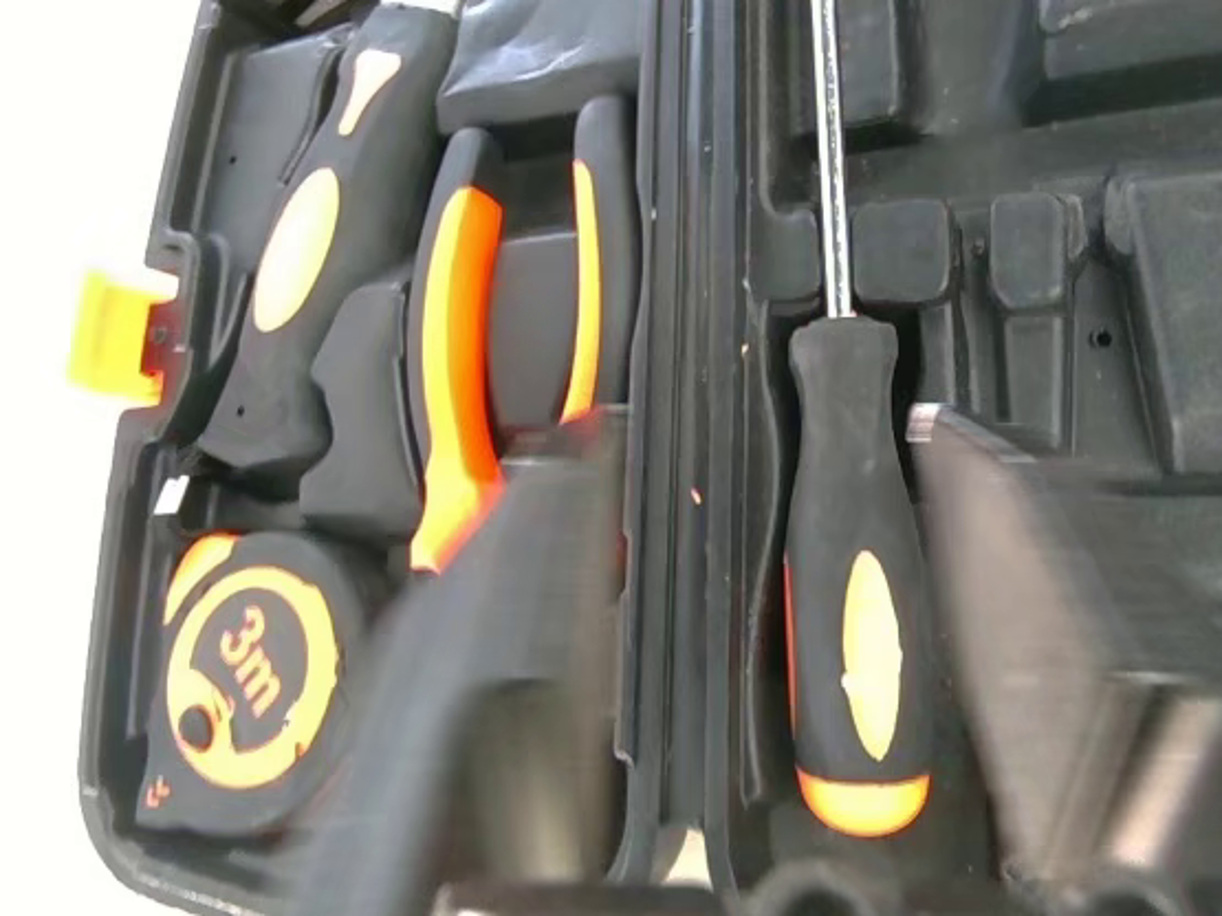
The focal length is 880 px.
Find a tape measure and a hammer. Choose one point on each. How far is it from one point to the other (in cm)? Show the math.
Tape measure: pixel (267, 613), depth ≈ 18.3 cm
Hammer: pixel (359, 183), depth ≈ 19.7 cm
Offset across the image ≈ 9.5 cm
Depth offset = 19.7 - 18.3 = 1.4 cm
Straight-line distance = sqrt(offset across the image^2 + depth offset^2) = sqrt(9.5^2 + 1.4^2) = 9.6 cm
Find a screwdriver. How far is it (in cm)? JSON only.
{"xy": [859, 657], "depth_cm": 13.9}
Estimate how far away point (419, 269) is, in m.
0.189
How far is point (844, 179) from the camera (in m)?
0.168
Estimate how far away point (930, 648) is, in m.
0.139
